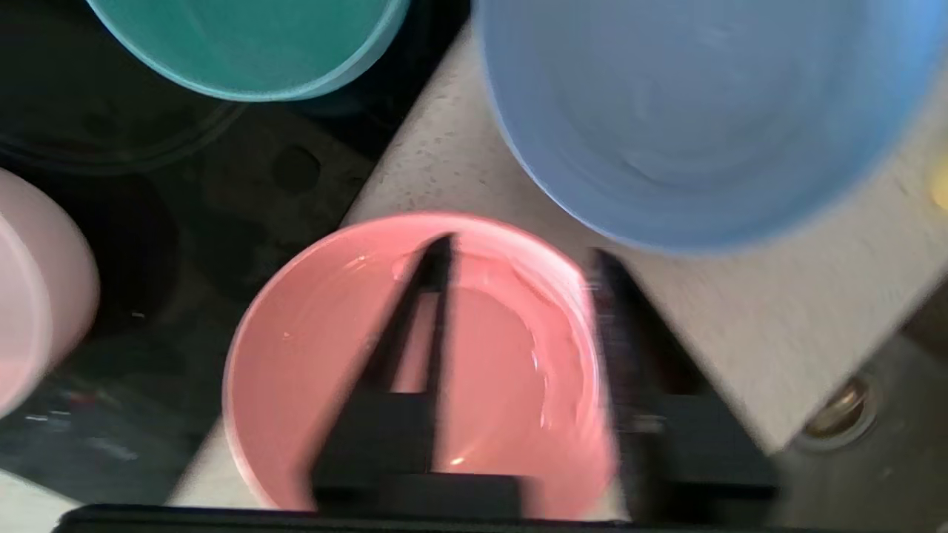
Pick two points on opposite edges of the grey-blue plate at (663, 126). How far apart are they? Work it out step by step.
Actual span ~ 18.2 cm
Edges: (501, 126), (903, 126)
Span in the image = 903 - 501 = 402 px
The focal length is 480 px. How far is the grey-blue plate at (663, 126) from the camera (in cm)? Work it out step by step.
Distance = focal length * actual span / span in the image = 480 * 18.2 / 402 = 21.7 cm
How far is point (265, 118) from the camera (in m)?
0.22
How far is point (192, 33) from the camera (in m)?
0.20
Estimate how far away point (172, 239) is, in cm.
22.7
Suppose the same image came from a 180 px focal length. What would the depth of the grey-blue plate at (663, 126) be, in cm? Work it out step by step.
Distance = focal length * actual span / span in the image = 180 * 18.2 / 402 = 8.1 cm
